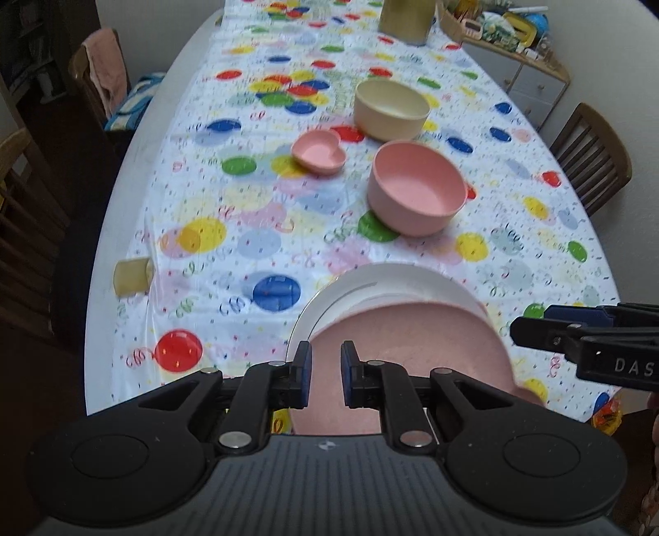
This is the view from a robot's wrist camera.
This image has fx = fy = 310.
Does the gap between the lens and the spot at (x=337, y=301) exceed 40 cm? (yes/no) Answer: No
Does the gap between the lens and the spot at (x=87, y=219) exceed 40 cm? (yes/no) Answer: Yes
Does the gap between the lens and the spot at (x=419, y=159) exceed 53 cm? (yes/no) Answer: No
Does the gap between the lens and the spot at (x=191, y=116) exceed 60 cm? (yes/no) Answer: No
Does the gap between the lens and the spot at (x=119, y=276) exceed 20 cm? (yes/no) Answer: Yes
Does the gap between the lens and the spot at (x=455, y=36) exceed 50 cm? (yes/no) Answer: Yes
